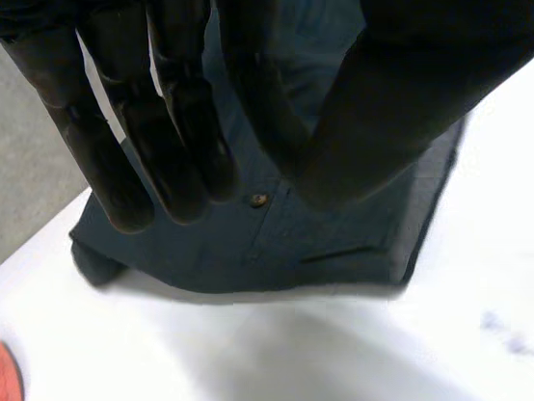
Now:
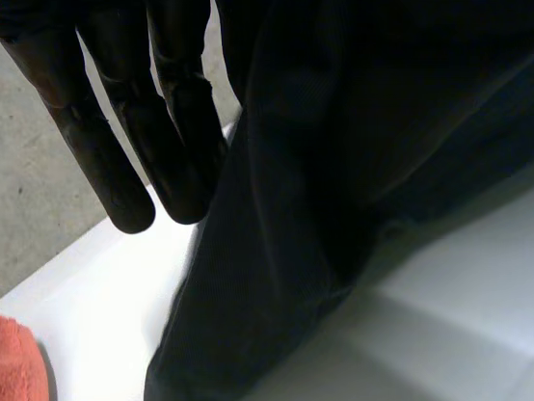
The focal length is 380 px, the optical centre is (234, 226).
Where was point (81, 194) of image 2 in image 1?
[18, 209]
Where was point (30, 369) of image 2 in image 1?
[1, 364]
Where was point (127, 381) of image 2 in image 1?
[65, 363]
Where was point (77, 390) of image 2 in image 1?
[35, 372]
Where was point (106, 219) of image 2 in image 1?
[45, 228]
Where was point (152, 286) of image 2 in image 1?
[80, 298]
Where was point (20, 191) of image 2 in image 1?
out of view
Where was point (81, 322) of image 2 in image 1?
[32, 326]
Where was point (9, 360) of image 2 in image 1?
out of view
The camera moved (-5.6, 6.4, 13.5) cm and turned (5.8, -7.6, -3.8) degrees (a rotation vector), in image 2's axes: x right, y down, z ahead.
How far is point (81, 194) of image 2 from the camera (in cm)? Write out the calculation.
Match in image 1: (18, 209)
Lens distortion: small
With the camera's turn undone = (18, 209) rotated by (-5.8, 7.6, 3.8) degrees = (81, 236)
Parallax in y = 236 - 194 = 42 px
Pixels from centre = 236 - 226 = 10 px
Depth = (focal length * move down - pixels from centre * move ahead) / parallax = (380 * 6.4 - 10 * 13.5) / 42 = (2432 - 135) / 42 = 2297 / 42 = 54.7 cm
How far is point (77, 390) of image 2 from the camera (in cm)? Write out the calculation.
Match in image 1: (35, 372)
Lens distortion: small
With the camera's turn undone = (35, 372) rotated by (-5.8, 7.6, 3.8) degrees = (79, 396)
Parallax in y = 396 - 390 = 6 px, too small to triangulate
Depth: about 20.7 cm
